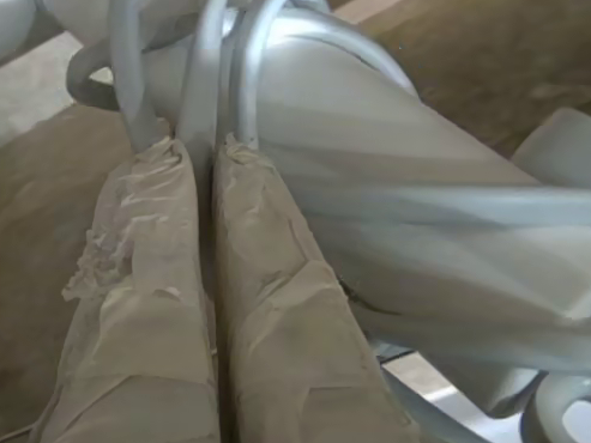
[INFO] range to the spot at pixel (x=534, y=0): 0.691 meters
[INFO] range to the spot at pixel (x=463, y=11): 0.724 meters
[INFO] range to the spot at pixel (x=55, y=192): 0.843 meters
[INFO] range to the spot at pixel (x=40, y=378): 0.633 meters
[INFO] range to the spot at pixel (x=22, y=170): 0.910 meters
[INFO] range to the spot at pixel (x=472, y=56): 0.679 meters
